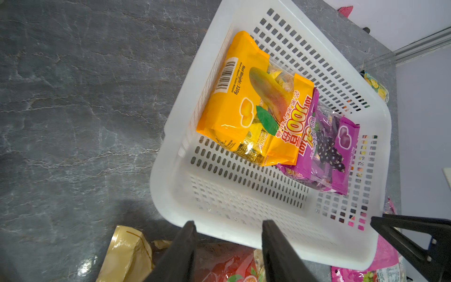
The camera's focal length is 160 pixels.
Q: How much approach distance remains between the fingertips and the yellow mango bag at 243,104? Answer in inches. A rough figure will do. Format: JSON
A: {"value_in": 5}
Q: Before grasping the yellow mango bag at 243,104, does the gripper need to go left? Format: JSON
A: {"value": false}
